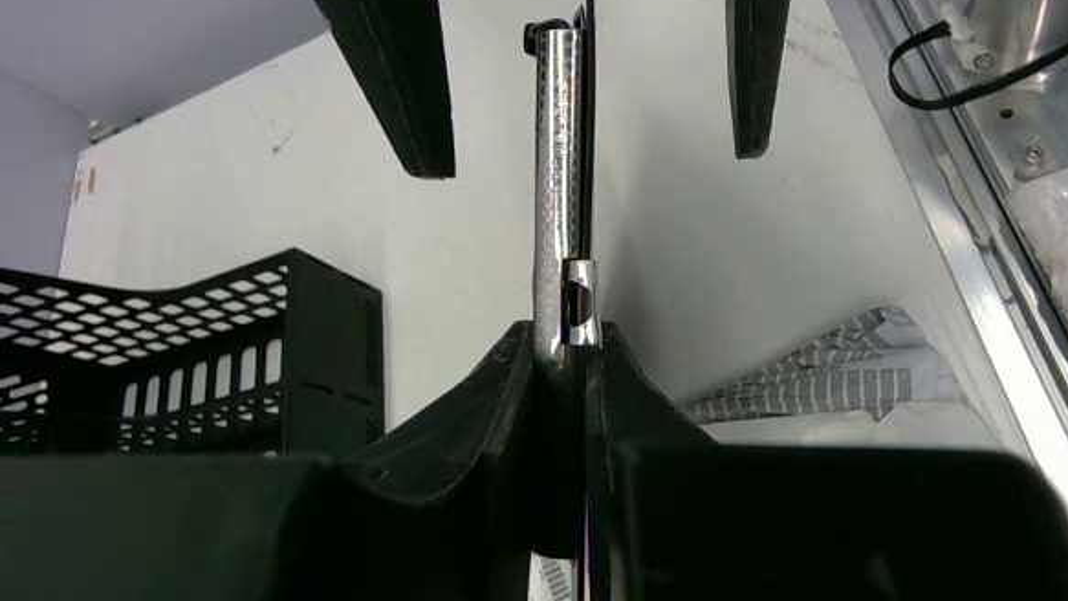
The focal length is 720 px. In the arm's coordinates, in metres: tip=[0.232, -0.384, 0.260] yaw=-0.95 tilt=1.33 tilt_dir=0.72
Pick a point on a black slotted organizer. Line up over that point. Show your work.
Black slotted organizer: pixel (253, 360)
Going straight down, the gripper lands at: (769, 486)
Gap right in the image ≈ -0.361 m
Gap up in the image ≈ 0.106 m
Image right, in the arm's axes = (cos(yaw), sin(yaw)) = (cos(-0.95), sin(-0.95)) = (0.582, -0.813)
Image up, in the arm's axes = (-sin(yaw), cos(yaw)) = (0.813, 0.582)
Move = gap right × image right + gap up × image up = -0.361 × (0.582, -0.813) + 0.106 × (0.813, 0.582) = (-0.124, 0.355) m
Goal = tip + move = (0.232, -0.384) + (-0.124, 0.355) = (0.108, -0.029) m
Distance to move = √((-0.124)² + 0.355²) = 0.376 m
Lined up already (within 0.02 m)? 0.376 ≥ 0.02, so no
